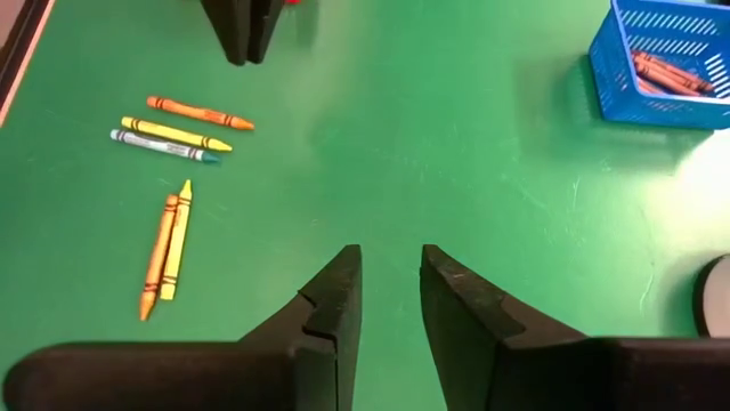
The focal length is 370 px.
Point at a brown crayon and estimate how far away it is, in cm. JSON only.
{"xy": [650, 74], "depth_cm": 37.4}
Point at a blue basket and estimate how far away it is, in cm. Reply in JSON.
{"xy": [675, 30], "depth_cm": 36.7}
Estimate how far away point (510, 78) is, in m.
0.368
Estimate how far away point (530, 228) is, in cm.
31.4
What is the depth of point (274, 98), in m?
0.334
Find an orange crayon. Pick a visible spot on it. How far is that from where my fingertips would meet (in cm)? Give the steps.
Where the fingertips would meet: pixel (398, 266), depth ≈ 10.9 cm
Orange crayon: pixel (157, 257), depth ≈ 27.0 cm
Ahead = object depth - fingertip depth = 27.0 - 10.9 = 16.1 cm
Right of the fingertips ≈ -16.0 cm
Down from the fingertips ≈ 2.1 cm
Total distance = √(ahead² + right² + down²) = √(16.1² + (-16.0)² + 2.1²) = 22.8 cm
